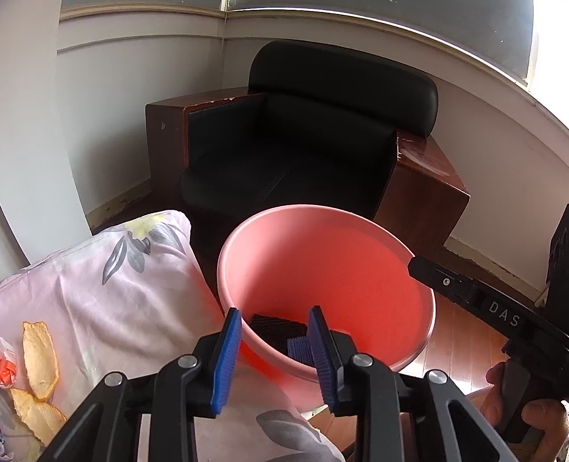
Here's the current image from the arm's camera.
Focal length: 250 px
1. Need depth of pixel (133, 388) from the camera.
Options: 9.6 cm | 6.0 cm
6.0 cm
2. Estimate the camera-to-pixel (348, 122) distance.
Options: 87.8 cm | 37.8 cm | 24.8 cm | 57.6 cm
87.8 cm
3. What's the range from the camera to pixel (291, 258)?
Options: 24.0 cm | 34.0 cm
34.0 cm
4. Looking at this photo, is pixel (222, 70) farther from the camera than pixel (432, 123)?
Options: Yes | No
Yes
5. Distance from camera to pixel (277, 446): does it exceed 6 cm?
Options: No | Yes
Yes
